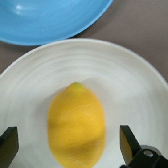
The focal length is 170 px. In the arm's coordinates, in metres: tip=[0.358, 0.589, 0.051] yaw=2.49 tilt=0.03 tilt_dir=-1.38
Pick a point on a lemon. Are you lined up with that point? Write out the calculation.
Lemon: pixel (75, 125)
Where the gripper would land: (69, 124)
Offset right in the picture ≈ 0.006 m
Offset up in the picture ≈ -0.002 m
Picture right, in the arm's axes = (cos(yaw), sin(yaw)) = (cos(2.49), sin(2.49)) = (-0.795, 0.606)
Picture up, in the arm's axes = (-sin(yaw), cos(yaw)) = (-0.606, -0.795)
Move = offset right · picture right + offset up · picture up = 0.006 · (-0.795, 0.606) + (-0.002) · (-0.606, -0.795) = (-0.004, 0.005) m
Goal = tip + move = (0.358, 0.589) + (-0.004, 0.005) = (0.354, 0.594) m
Distance to move = √((-0.004)² + 0.005²) = 0.006 m
Lined up (within 0.02 m)? 0.006 < 0.02, so yes
